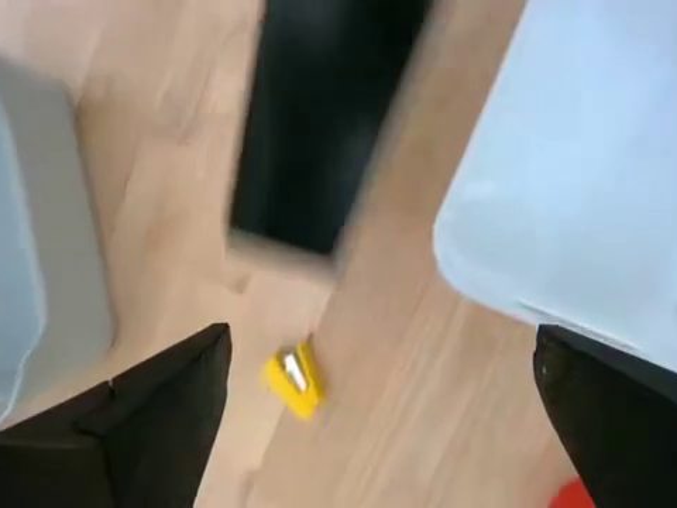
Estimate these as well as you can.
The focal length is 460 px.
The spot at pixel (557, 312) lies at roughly 23cm from the camera.
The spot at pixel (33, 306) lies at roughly 29cm from the camera.
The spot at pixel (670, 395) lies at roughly 7cm from the camera.
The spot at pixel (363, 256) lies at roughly 25cm from the camera.
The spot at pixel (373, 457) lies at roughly 26cm from the camera.
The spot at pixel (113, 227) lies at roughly 28cm from the camera.
